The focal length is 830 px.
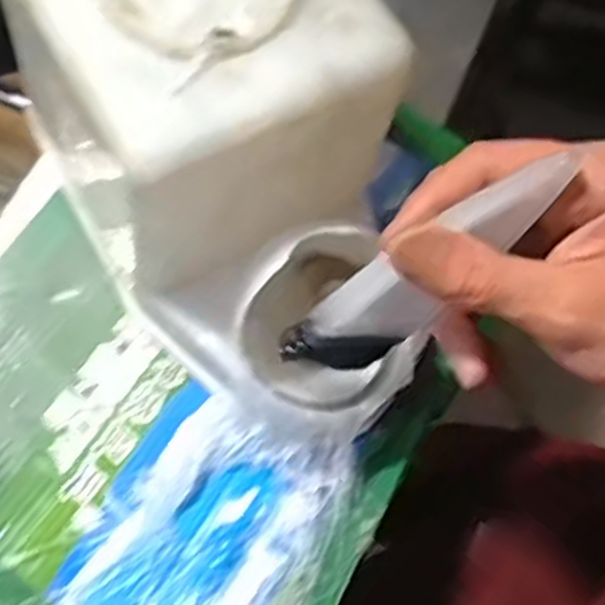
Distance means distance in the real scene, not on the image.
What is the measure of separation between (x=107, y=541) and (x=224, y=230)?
0.166 m

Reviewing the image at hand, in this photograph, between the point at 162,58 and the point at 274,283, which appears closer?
the point at 162,58

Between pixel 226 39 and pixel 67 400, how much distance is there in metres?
0.210

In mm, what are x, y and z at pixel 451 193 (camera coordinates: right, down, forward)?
(55, -41, 315)

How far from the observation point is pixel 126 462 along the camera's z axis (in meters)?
0.421

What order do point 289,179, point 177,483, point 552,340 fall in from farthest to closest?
point 177,483
point 289,179
point 552,340

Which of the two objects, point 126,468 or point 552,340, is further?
point 126,468

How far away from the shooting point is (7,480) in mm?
407

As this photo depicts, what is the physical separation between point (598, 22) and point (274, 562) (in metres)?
1.328

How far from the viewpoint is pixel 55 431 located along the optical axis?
16.54 inches

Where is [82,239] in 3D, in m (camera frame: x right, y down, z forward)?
(-0.121, -0.035, 0.448)

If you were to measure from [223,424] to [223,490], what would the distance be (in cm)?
3.3

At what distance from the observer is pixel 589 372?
12.33 inches

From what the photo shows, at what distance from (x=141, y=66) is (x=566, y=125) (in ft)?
3.983

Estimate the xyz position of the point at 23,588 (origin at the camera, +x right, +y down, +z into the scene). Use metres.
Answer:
(-0.133, 0.136, 0.392)

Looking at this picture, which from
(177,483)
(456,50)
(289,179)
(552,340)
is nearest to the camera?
(552,340)

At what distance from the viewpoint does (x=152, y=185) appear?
0.318 m

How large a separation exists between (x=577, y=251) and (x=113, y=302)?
0.240 m

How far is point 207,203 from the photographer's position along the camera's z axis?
0.339 m

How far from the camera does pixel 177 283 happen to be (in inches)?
15.43

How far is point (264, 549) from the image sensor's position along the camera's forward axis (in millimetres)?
413

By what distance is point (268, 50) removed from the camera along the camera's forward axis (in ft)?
1.035

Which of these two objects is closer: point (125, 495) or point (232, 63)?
point (232, 63)
